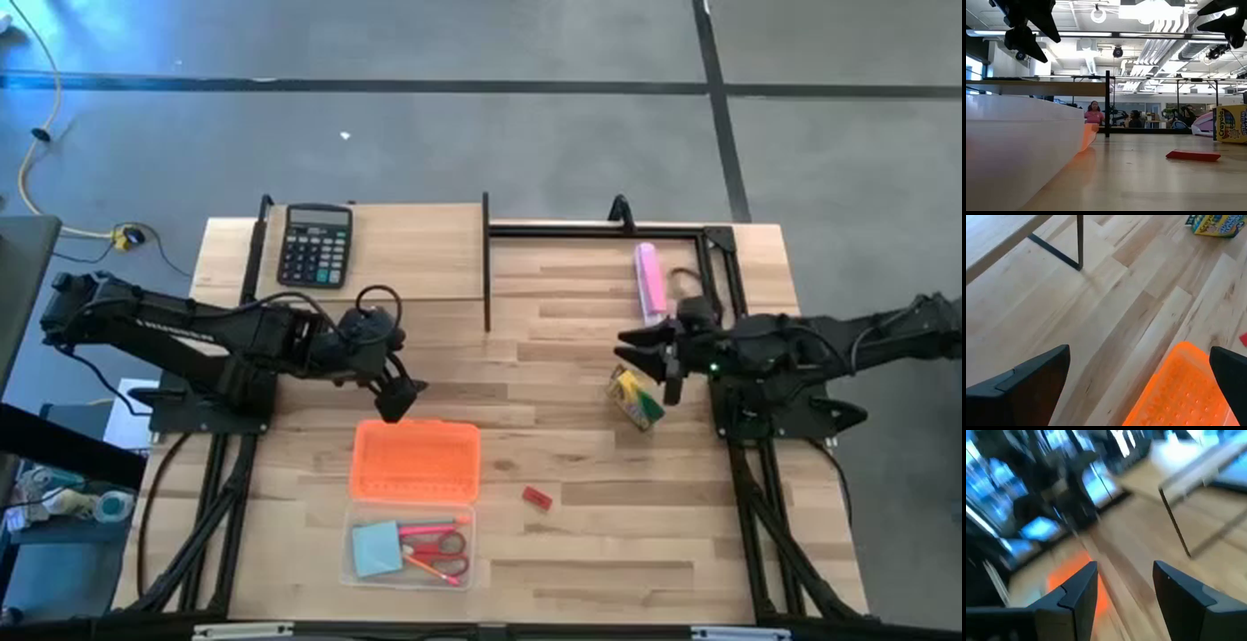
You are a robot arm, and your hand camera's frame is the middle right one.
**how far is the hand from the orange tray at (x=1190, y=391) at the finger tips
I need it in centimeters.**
21.0 cm

